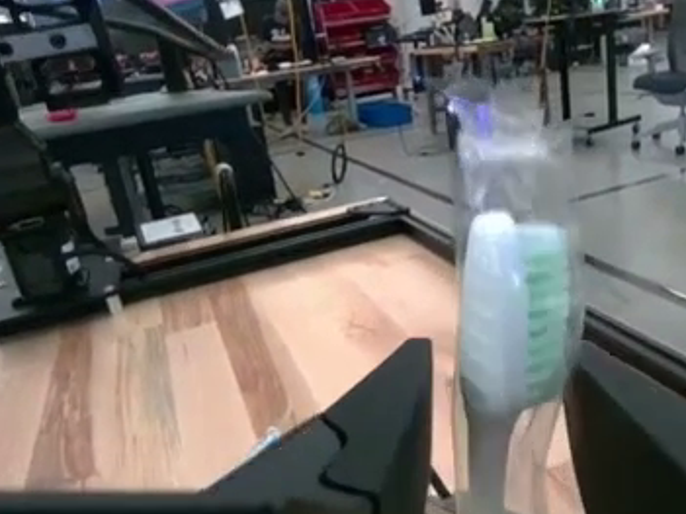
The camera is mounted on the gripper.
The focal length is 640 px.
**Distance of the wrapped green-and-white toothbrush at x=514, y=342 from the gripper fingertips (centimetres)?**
1.8

